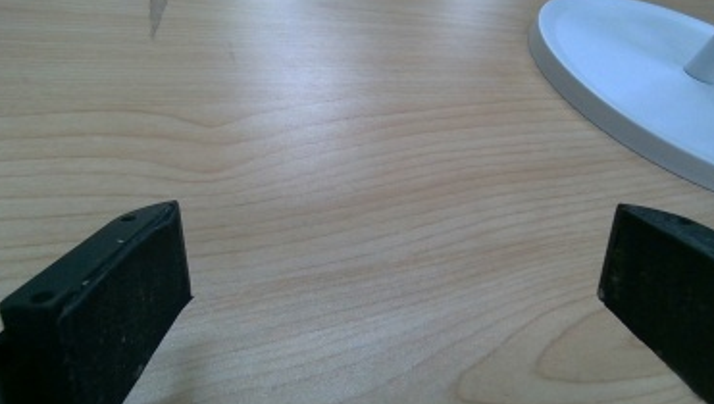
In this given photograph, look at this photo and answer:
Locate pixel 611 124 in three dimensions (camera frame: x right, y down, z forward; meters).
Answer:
(0.128, -0.039, 0.212)

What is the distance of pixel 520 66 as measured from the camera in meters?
0.25

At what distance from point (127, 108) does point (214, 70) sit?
0.141 feet

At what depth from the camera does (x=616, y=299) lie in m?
0.08

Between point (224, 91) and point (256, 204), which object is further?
point (224, 91)

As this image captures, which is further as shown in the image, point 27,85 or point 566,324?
point 27,85

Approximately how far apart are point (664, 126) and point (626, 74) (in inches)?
1.91

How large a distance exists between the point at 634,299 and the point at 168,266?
0.09 metres

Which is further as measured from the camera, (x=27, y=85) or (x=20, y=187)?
(x=27, y=85)

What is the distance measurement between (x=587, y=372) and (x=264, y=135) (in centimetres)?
13.7

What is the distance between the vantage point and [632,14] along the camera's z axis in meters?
0.31

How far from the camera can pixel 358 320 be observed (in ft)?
0.40

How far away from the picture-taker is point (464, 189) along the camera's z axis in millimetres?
167

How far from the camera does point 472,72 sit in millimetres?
231

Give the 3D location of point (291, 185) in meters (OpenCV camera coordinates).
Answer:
(-0.024, -0.006, 0.150)

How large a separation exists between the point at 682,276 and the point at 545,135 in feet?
0.49

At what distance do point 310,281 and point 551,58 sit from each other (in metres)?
0.20

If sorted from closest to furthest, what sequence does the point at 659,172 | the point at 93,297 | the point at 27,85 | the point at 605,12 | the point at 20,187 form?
the point at 93,297, the point at 20,187, the point at 27,85, the point at 659,172, the point at 605,12

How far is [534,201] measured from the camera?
0.559 ft

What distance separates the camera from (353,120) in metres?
0.18

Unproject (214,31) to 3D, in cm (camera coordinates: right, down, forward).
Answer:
(-7.1, -8.5, 20.7)

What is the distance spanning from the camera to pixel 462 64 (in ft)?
0.77

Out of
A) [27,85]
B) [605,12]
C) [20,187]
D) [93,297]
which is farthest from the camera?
[605,12]
